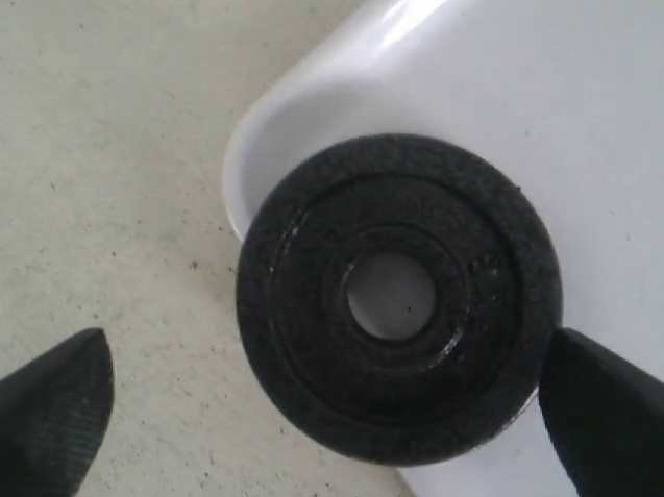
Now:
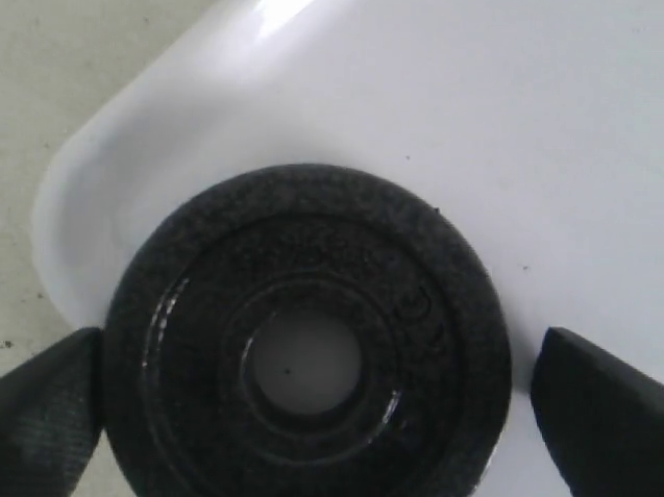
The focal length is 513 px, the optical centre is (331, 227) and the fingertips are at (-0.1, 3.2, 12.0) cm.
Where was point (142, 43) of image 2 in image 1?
[308, 29]
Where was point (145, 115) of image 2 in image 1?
[303, 92]
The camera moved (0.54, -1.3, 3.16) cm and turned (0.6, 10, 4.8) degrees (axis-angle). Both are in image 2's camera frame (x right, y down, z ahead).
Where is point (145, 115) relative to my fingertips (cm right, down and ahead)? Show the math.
In image 1: (303, 92)
Lens distortion: small
With the camera's turn undone = (303, 92) rotated by (-0.6, -10, -4.8) degrees = (200, 101)
Parallax in x = 200 − 145 = 55 px
Pixels from centre = 200 − 331 = -131 px
Depth = (focal length × move right − pixels from centre × move ahead) / parallax = (513 × 0.54 − (-131) × 3.16) / 55 = (277.02 − (-413.96)) / 55 = 690.98 / 55 = 12.6 cm
Right of the camera = (x − centre x) × depth / focal length = (145 − 331) × 12.6 / 513 = -4.6 cm
Down from the camera = (y − centre y) × depth / focal length = (115 − 227) × 12.6 / 513 = -2.8 cm
Offset = (right, down, depth) − fingertips = (-4.6, -2.8, 12.6) − (-0.1, 3.2, 12.0) = (-4.5, -6.0, 0.6) cm
Between the fingers? no
